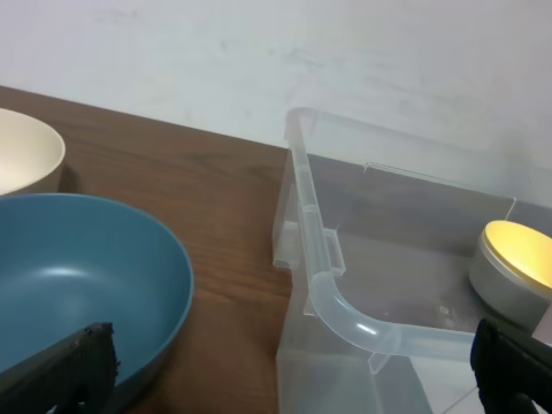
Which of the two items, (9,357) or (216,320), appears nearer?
(9,357)

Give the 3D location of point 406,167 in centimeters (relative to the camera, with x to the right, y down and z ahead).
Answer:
(14.2, -4.3, 40.1)

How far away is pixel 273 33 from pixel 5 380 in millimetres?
544

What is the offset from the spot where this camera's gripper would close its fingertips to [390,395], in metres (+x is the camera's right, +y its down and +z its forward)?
(0.056, 0.060, 0.089)

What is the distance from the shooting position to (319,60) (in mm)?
551

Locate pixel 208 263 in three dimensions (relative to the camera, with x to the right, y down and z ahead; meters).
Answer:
(-0.063, 0.054, 0.356)

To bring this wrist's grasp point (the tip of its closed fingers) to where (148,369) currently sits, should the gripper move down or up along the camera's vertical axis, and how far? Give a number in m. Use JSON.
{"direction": "down", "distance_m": 0.051}

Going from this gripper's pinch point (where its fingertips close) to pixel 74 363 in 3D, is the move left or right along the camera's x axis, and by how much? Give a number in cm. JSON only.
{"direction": "left", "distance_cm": 4.4}

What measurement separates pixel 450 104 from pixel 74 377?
63.2 cm

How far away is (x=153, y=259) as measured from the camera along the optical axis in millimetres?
287

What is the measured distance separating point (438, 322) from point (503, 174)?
188 millimetres

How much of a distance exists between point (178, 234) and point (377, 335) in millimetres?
270

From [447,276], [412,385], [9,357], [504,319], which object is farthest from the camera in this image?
[447,276]

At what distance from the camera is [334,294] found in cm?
16.0

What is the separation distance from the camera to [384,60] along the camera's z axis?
55.0 centimetres

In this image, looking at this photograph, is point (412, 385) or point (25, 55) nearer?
point (412, 385)

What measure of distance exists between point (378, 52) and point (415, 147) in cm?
22.6

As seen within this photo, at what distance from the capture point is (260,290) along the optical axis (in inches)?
13.50

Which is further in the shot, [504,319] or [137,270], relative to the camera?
[504,319]

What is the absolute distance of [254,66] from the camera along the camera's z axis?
0.556 metres

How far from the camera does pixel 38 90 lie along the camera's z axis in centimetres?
57.2

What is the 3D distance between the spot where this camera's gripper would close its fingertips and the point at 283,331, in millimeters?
216

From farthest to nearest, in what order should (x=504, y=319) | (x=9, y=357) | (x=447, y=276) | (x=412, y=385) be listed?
1. (x=447, y=276)
2. (x=504, y=319)
3. (x=9, y=357)
4. (x=412, y=385)

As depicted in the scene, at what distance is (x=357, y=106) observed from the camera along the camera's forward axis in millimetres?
587

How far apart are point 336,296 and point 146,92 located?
0.519 metres

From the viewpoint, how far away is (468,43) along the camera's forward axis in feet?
1.764

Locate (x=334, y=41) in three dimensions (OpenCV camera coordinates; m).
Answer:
(0.084, -0.239, 0.537)
